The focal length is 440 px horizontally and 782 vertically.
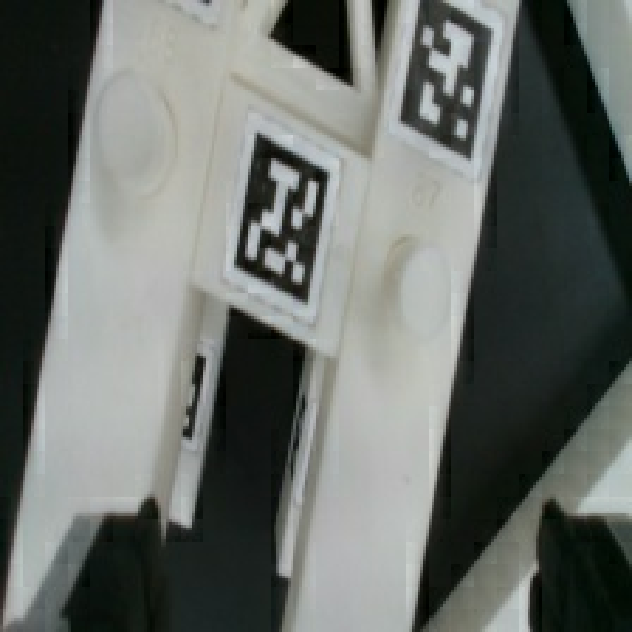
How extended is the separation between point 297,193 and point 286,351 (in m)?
0.106

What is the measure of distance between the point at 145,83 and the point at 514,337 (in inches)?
7.31

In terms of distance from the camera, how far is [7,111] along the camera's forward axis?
204 millimetres

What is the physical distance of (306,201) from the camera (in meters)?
0.113

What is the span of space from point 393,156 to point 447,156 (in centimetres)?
1.4

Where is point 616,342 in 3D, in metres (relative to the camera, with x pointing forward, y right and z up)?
(0.223, 0.148, -0.009)

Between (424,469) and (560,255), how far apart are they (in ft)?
0.465

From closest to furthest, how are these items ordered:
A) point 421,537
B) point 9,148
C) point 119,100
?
point 119,100 → point 421,537 → point 9,148

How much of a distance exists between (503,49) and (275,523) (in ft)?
0.509

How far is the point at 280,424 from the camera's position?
0.215m

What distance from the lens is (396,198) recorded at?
0.115 metres

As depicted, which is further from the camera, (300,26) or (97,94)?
(300,26)

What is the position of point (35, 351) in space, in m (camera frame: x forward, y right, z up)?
(0.208, -0.132, -0.011)

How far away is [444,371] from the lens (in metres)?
0.118

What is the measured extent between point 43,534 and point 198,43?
0.078 m

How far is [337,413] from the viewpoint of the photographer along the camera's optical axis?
0.116m

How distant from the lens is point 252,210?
0.112m

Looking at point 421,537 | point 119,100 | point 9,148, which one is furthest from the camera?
point 9,148

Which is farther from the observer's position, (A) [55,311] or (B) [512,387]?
(B) [512,387]

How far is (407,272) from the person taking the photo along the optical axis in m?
0.103

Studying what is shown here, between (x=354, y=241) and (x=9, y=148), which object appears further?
(x=9, y=148)

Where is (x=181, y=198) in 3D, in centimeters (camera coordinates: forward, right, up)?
(10.9, -3.4, 1.5)

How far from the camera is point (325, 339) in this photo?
11.4 centimetres
